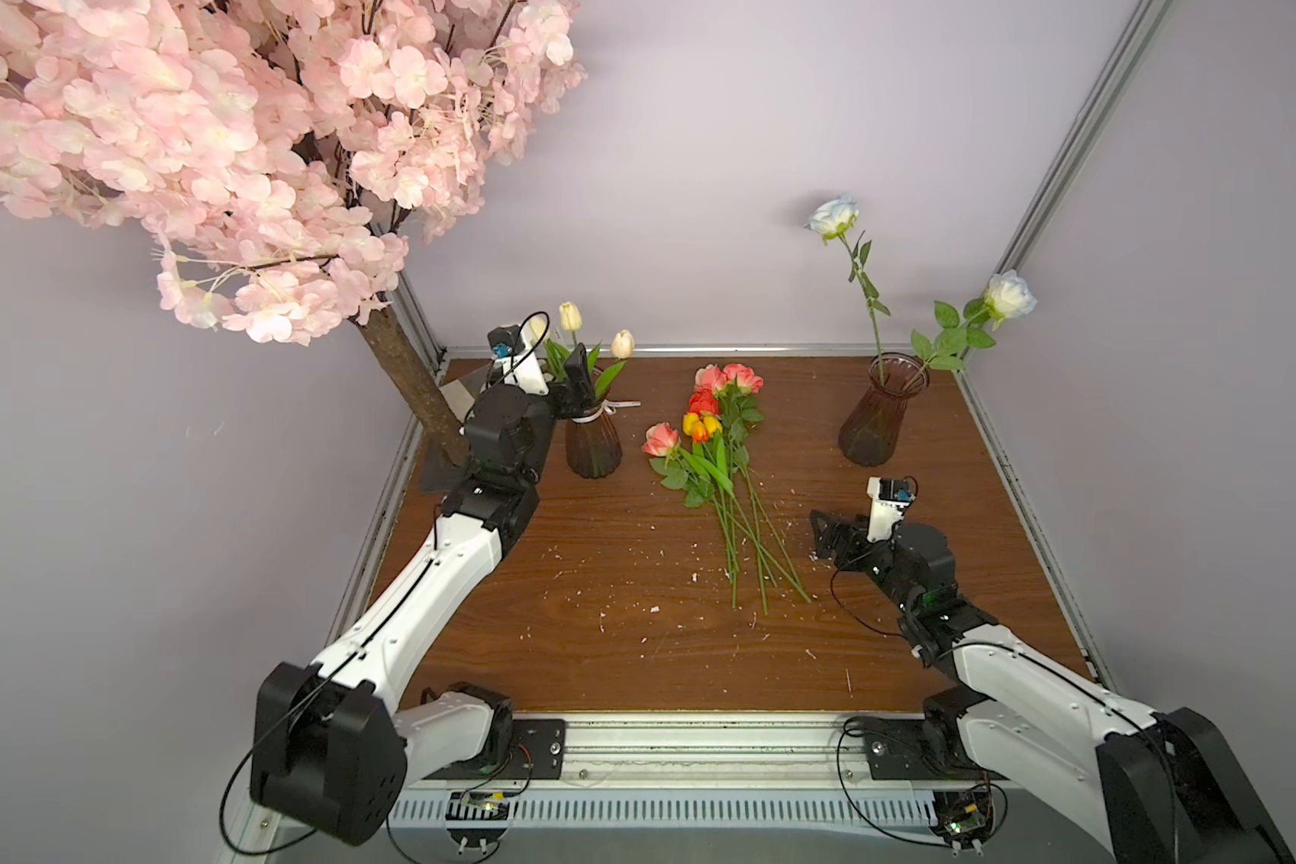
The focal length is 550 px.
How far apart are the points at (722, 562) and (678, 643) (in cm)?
14.7
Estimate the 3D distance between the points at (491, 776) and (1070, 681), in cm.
67.8
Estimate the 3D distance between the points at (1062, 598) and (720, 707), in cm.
60.9
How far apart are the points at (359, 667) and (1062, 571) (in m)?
1.07
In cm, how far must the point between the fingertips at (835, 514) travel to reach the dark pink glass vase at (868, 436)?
20.3
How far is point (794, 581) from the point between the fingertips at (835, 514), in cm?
12.8
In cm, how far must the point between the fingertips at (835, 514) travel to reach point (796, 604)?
15.7
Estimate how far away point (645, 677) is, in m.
0.82
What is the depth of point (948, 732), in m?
0.65
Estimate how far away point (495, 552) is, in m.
0.56
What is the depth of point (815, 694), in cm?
79.7
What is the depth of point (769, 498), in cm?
99.8
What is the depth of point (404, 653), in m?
0.44
